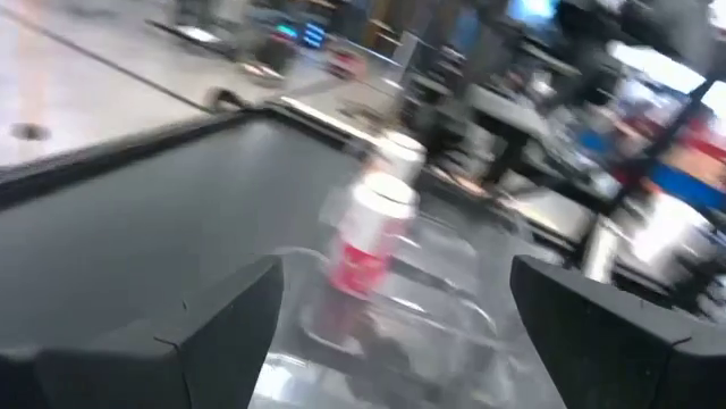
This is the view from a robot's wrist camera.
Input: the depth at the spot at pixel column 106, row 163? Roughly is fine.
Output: ~46cm.
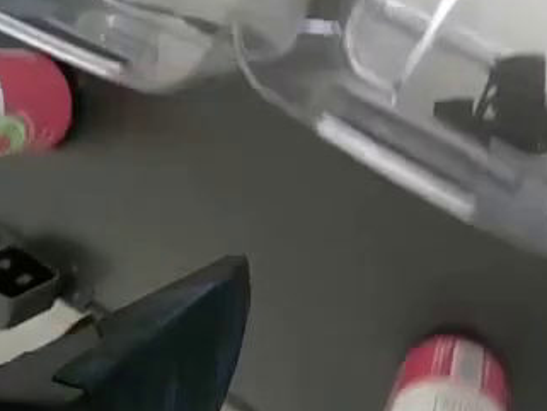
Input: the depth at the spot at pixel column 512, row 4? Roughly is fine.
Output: ~27cm.
